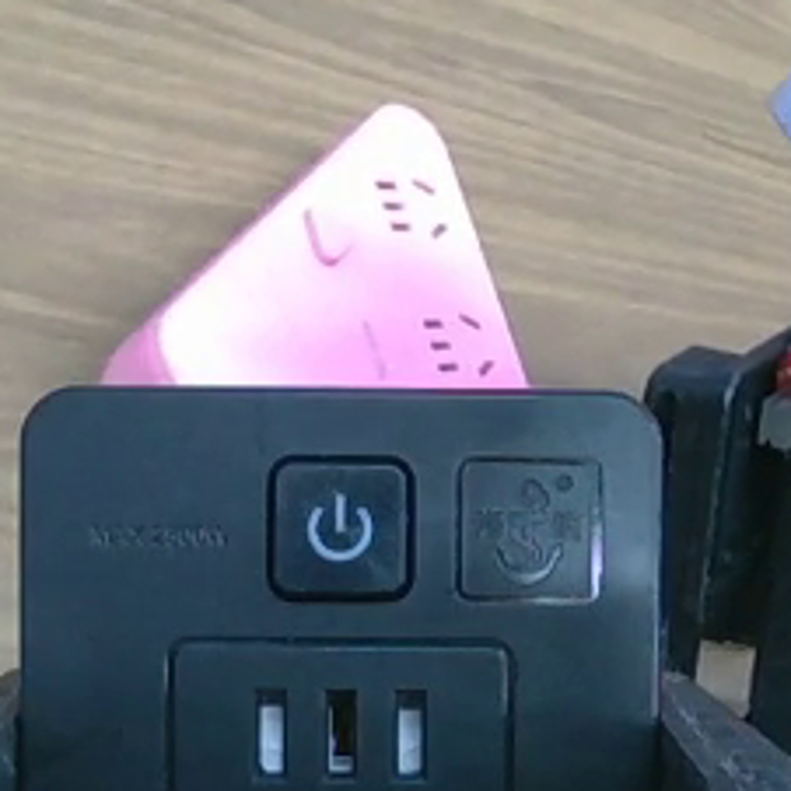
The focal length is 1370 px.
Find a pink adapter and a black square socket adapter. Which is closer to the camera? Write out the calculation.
Pink adapter: at (362, 285), depth ≈ 35.2 cm
Black square socket adapter: at (344, 624), depth ≈ 12.5 cm
Comparison: 12.5 < 35.2
Closer to the camera: black square socket adapter
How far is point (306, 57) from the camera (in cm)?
41.8
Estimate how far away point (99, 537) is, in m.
0.125
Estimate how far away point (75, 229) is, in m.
0.363
